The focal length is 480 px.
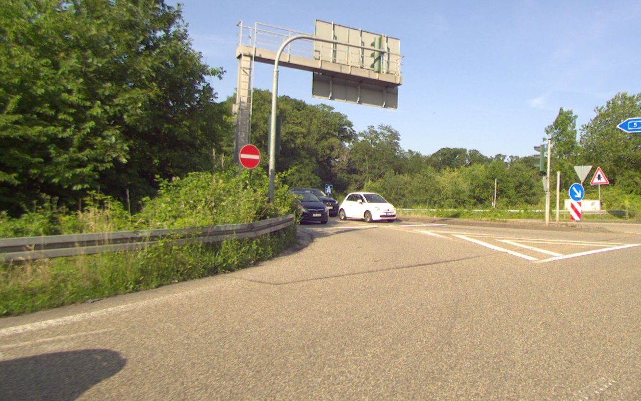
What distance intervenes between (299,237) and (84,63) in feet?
24.1

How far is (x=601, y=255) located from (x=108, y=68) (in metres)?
12.3

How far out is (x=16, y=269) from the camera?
679 cm

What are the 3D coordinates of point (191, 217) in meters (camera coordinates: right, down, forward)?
(-2.29, 0.28, 8.74)

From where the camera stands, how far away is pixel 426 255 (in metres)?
11.1

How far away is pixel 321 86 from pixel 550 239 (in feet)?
40.3

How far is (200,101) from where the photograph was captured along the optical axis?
14.2 meters

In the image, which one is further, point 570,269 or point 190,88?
point 190,88

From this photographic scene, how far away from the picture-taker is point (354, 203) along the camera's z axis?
973 inches

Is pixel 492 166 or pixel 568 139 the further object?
pixel 492 166

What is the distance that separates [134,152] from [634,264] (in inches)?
487

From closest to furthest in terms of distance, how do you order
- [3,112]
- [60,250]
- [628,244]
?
[60,250], [3,112], [628,244]

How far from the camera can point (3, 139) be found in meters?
11.0

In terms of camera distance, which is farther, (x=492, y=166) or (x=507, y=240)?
(x=492, y=166)

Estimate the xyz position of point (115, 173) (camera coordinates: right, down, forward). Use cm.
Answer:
(-525, -69, 1271)

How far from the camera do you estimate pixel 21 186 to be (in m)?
11.7

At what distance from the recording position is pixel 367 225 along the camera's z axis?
2058 cm

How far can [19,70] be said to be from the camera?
11.4 metres

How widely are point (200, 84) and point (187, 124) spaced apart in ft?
4.16

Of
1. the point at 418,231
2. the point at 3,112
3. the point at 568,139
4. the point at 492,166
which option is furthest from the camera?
the point at 492,166

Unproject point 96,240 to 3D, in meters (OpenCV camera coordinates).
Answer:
(-3.41, 0.59, 7.60)

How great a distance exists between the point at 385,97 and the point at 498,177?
43.9 metres

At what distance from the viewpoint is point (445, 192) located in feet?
247
